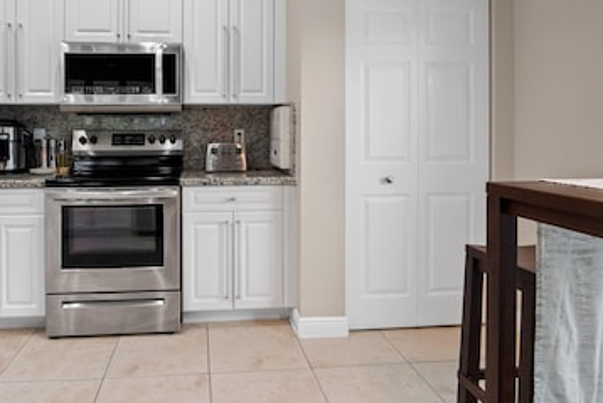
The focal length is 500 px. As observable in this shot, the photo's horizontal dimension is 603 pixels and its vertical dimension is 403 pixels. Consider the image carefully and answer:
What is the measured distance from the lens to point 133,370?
8.43 feet

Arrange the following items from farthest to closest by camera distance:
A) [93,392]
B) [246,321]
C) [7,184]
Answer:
[246,321], [7,184], [93,392]

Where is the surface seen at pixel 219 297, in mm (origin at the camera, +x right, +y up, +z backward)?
(-519, -583, -3121)

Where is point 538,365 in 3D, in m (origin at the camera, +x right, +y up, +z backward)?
(0.67, -0.46, -1.60)

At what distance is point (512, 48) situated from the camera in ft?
10.4

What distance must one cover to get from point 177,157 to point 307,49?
117 centimetres

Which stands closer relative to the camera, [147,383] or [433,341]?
[147,383]

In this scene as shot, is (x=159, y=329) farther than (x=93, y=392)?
Yes

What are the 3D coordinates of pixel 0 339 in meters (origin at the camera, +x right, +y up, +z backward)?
(-1.77, -0.81, -2.83)

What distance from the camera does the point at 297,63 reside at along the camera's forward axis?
296 cm

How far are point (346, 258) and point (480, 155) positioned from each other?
3.48 feet

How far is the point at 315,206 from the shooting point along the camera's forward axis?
3.01 meters

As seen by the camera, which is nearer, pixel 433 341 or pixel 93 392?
pixel 93 392

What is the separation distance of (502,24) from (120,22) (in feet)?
7.92

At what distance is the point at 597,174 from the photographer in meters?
2.64

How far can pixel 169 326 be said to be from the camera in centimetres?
301

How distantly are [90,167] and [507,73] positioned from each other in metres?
2.72

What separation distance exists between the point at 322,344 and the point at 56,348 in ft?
4.95

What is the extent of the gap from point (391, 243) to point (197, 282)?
121 centimetres

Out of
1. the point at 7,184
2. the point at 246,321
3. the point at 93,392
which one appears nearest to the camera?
the point at 93,392

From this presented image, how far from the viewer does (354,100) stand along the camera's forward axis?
9.96 ft

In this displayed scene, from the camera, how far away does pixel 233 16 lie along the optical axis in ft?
10.4

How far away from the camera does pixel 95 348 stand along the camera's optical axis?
9.19 ft
